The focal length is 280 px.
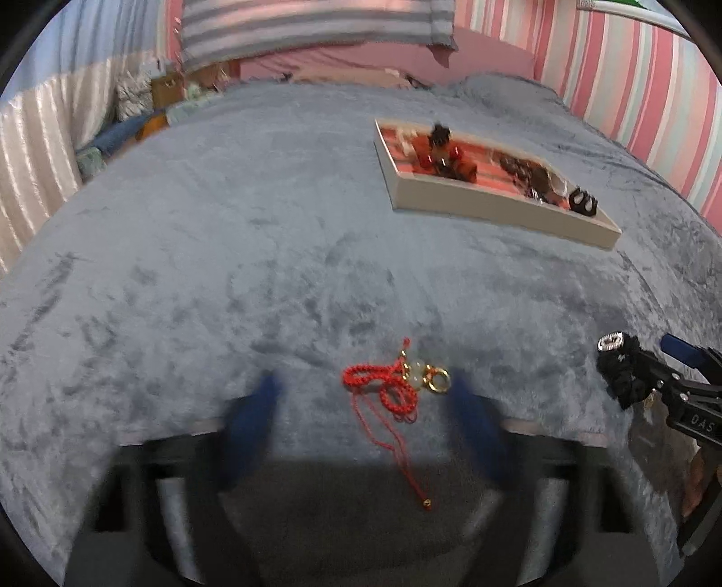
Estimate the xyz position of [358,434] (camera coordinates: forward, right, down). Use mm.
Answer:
(111, -2, 60)

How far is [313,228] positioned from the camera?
0.210m

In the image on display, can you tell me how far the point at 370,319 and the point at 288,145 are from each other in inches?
12.86

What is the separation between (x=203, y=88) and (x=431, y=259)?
210.3 centimetres

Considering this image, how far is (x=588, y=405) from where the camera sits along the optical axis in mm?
119

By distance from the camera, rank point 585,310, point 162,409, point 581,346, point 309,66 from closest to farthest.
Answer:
1. point 162,409
2. point 581,346
3. point 585,310
4. point 309,66

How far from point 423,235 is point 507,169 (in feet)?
0.959

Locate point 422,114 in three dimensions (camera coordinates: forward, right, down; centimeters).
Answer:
(62.4, 16.2, -48.9)

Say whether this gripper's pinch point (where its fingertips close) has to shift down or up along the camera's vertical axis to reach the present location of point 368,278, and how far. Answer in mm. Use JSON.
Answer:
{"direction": "up", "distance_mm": 46}

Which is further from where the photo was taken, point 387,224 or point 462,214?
point 462,214

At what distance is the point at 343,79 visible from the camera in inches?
46.33

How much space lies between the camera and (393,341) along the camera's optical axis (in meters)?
0.146

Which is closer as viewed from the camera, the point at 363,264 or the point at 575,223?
the point at 363,264

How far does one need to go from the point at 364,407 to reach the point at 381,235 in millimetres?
134

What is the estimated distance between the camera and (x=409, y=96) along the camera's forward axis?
0.902 metres

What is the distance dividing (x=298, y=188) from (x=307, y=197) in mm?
24

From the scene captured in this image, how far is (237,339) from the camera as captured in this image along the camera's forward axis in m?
0.137

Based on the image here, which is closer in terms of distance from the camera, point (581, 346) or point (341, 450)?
point (341, 450)

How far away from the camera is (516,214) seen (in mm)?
239

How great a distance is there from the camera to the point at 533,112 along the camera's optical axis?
76.3 cm

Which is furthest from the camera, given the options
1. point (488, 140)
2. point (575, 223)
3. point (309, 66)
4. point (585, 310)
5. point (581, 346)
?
point (309, 66)

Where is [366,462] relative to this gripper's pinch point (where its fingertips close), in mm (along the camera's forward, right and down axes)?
(-27, 2, 35)

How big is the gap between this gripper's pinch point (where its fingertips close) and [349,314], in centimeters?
3.6

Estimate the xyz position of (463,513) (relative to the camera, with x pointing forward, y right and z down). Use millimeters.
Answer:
(87, 44, 93)

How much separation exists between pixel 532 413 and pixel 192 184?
0.374 meters

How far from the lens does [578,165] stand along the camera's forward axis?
20.87 inches

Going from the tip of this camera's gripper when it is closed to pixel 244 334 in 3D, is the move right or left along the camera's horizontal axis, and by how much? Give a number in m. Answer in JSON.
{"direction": "left", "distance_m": 0.063}
